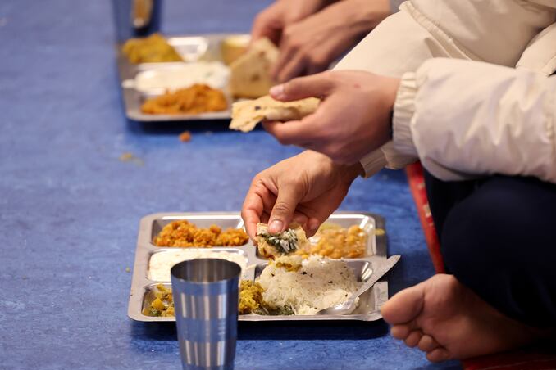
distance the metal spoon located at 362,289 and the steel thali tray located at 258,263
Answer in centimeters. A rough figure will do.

15

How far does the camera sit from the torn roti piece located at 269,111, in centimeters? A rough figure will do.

156

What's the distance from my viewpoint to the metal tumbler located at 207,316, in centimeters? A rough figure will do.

152

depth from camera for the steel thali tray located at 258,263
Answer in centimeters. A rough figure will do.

179

